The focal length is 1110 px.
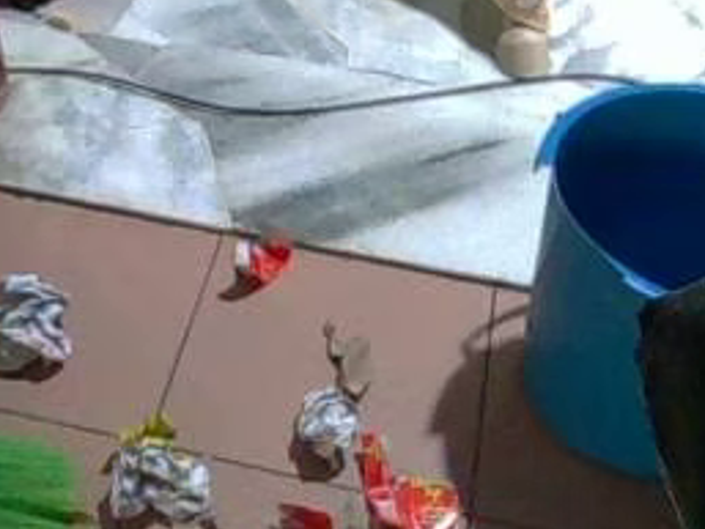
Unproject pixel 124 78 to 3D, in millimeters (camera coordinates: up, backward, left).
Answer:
(239, -1384, 290)

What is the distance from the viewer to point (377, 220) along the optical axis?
1.250m

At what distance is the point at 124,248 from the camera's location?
1.189 metres

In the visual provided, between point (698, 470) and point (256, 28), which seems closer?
point (698, 470)

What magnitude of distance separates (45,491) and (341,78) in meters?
0.694

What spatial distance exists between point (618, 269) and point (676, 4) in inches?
32.07

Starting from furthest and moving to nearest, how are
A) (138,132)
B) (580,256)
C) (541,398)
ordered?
(138,132), (541,398), (580,256)

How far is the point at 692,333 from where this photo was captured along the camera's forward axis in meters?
0.097

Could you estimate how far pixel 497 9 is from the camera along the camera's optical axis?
154.7cm

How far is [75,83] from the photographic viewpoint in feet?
4.500

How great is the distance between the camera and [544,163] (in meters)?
0.958

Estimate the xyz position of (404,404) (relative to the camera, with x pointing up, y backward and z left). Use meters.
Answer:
(-0.134, -1.088, -0.048)

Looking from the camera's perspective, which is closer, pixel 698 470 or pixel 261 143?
pixel 698 470

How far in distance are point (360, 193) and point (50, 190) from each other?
0.355 m

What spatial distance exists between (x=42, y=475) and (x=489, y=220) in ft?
1.891

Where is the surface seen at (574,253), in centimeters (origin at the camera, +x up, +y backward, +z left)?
(1.0, -93.5, -17.6)

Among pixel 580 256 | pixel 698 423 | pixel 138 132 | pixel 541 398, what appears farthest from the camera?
pixel 138 132

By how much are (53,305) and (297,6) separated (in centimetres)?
63.3

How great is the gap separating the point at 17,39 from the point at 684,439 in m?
1.442

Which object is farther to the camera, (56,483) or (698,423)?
(56,483)

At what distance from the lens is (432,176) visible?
1.307 m

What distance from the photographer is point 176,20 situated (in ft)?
4.857

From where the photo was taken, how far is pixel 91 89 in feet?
4.481
